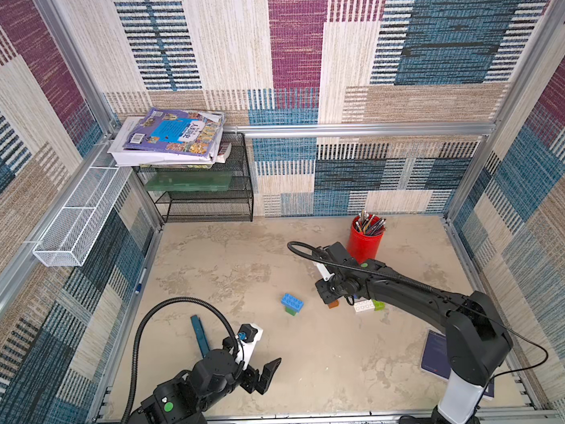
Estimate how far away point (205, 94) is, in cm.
88.0
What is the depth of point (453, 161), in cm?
108.8
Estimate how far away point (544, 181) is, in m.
0.803
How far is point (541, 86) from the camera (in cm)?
81.3
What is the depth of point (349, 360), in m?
0.874
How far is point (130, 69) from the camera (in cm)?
81.9
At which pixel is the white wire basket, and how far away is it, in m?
(70, 238), 0.720 m
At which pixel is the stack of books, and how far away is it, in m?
(161, 138), 0.806 m
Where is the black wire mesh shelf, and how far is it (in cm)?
(220, 190), 96.1 cm
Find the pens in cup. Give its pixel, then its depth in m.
(370, 224), 1.039 m
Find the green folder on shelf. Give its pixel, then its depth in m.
(153, 181), 1.004 m
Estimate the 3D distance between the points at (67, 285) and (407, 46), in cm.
106.5
